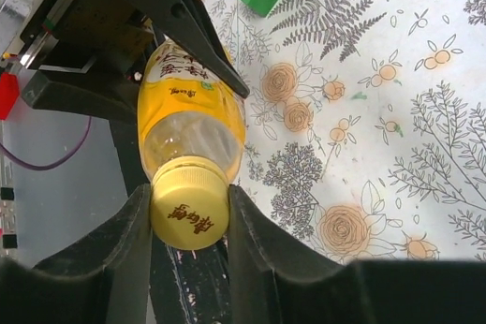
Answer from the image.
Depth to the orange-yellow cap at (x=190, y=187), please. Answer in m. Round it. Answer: 0.13 m
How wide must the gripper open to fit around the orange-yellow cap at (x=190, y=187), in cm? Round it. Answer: 3 cm
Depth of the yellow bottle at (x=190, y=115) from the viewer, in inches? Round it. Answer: 7 in
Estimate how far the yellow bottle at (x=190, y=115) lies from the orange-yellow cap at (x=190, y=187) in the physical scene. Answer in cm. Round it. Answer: 6 cm
